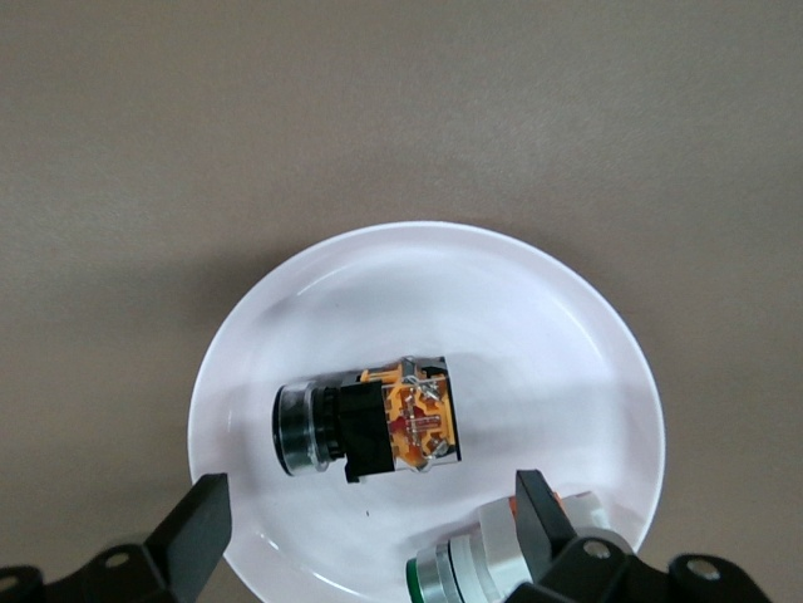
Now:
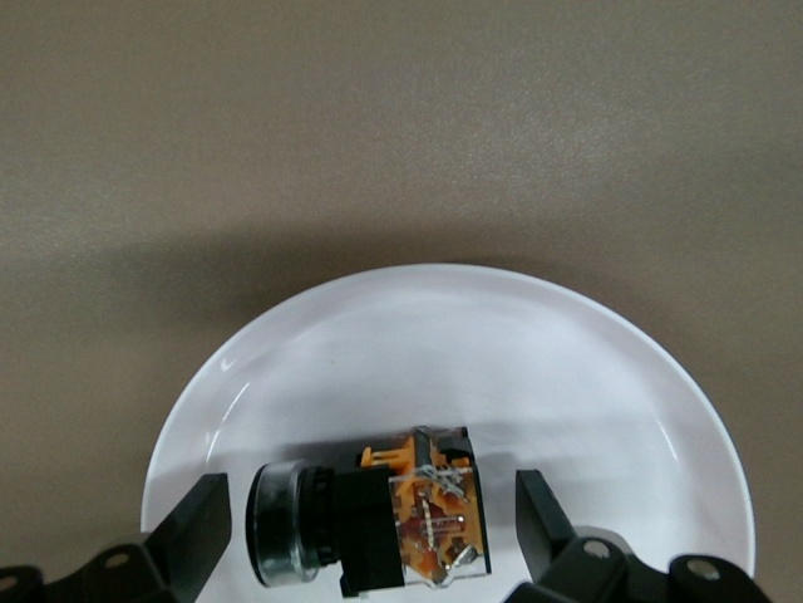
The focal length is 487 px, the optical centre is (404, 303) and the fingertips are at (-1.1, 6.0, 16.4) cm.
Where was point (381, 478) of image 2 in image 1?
[376, 389]
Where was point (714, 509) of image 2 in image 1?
[637, 417]
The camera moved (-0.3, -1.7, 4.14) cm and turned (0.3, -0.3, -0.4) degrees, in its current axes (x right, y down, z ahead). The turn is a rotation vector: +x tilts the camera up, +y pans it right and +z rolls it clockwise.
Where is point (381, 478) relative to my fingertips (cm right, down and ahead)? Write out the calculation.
In image 1: (376, 389)
Lens distortion: small
Without the rotation = (376, 389) rotated by (-0.3, 0.3, 0.4) degrees = (378, 391)
Parallax in y = 391 - 478 = -87 px
Pixels from centre = 391 - 303 = 88 px
Depth = (focal length × move down - pixels from centre × move ahead) / parallax = (487 × (-1.7) - 88 × 4.14) / (-87) = (-827.9 - 364.32) / (-87) = -1192.22 / (-87) = 13.7 cm
Right of the camera = (x - centre x) × depth / focal length = (381 - 404) × 13.7 / 487 = -0.6 cm
Down from the camera = (y - centre y) × depth / focal length = (478 - 303) × 13.7 / 487 = 4.9 cm
From the fingertips = (right, down, depth) - fingertips = (-0.6, 4.9, 13.7) - (-1.1, 6.0, 16.4) = (0.5, -1.1, -2.7) cm
Between the fingers? maybe
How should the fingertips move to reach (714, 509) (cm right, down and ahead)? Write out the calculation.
In image 1: (637, 417)
Lens distortion: small
Without the rotation = (637, 417) rotated by (-0.3, 0.3, 0.4) degrees = (640, 422)
Parallax in y = 422 - 509 = -87 px
Pixels from centre = 422 - 303 = 119 px
Depth = (focal length × move down - pixels from centre × move ahead) / parallax = (487 × (-1.7) - 119 × 4.14) / (-87) = (-827.9 - 492.66) / (-87) = -1320.56 / (-87) = 15.2 cm
Right of the camera = (x - centre x) × depth / focal length = (714 - 404) × 15.2 / 487 = 9.7 cm
Down from the camera = (y - centre y) × depth / focal length = (509 - 303) × 15.2 / 487 = 6.4 cm
From the fingertips = (right, down, depth) - fingertips = (9.7, 6.4, 15.2) - (-1.1, 6.0, 16.4) = (10.8, 0.4, -1.2) cm
Between the fingers? no
